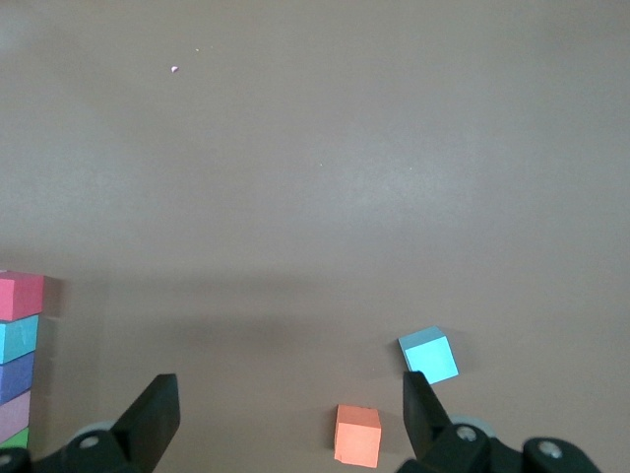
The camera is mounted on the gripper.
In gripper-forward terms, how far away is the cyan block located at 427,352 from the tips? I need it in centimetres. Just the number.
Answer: 36
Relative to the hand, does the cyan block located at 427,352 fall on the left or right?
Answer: right
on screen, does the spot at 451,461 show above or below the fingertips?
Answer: below
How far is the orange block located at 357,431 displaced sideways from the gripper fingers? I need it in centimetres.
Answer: right 7
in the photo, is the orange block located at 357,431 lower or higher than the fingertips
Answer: lower
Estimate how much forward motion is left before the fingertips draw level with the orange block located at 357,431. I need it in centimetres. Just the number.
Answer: 35
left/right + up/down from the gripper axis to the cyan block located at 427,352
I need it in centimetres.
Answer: right 17, down 14
